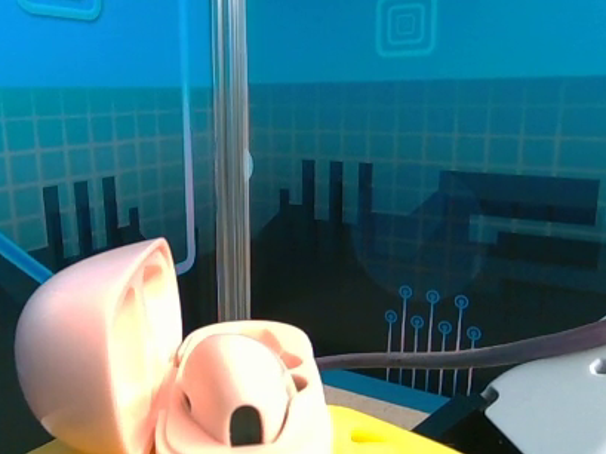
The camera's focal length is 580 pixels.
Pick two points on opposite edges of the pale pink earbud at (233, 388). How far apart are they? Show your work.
Real span ~ 1.2 cm
Edges: (210, 435), (257, 342)
Apparent span = sqrt((257 - 210)**2 + (435 - 342)**2) = 104 px
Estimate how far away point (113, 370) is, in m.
0.061
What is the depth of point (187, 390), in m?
0.067
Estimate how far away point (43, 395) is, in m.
0.065
